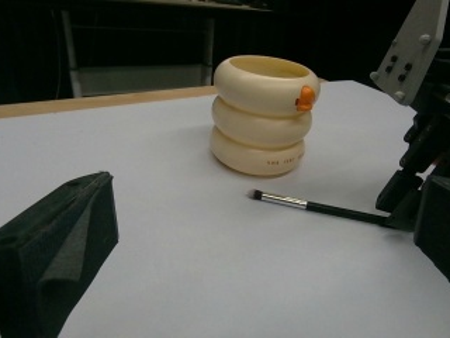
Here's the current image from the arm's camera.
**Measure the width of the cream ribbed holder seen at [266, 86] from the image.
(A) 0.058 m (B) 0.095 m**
(B)

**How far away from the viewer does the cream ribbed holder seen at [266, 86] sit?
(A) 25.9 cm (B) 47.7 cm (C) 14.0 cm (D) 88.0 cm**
(A)

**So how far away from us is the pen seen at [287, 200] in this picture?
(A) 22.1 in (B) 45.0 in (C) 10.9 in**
(C)

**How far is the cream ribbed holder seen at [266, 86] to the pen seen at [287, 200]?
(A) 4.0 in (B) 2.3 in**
(A)

